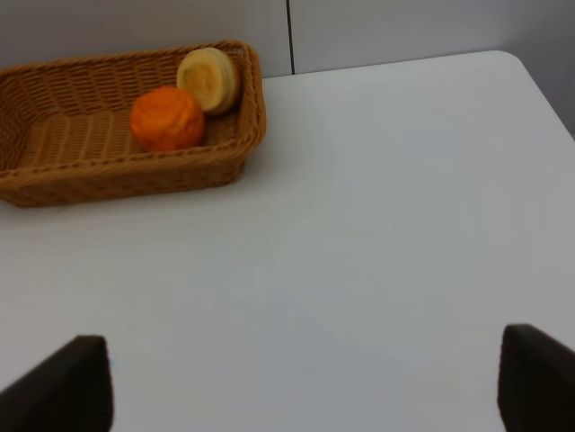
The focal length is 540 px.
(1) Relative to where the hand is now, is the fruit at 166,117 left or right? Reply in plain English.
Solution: With respect to the fingers, the fruit at 166,117 is located on the left.
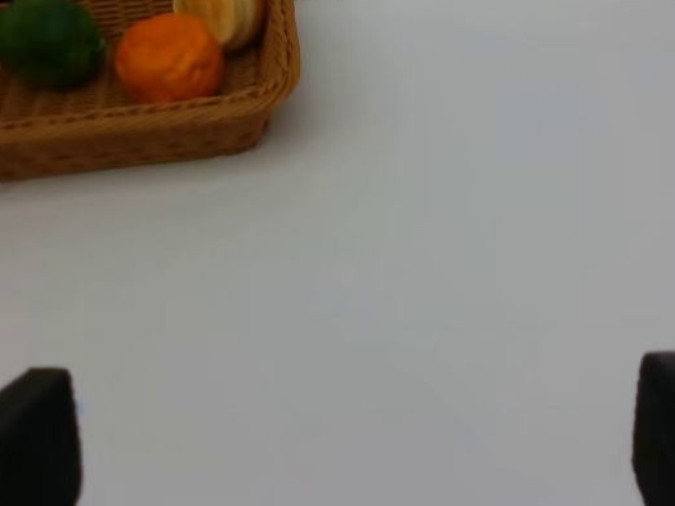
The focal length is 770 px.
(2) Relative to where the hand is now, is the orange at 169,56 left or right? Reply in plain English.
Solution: With respect to the fingers, the orange at 169,56 is located on the left.
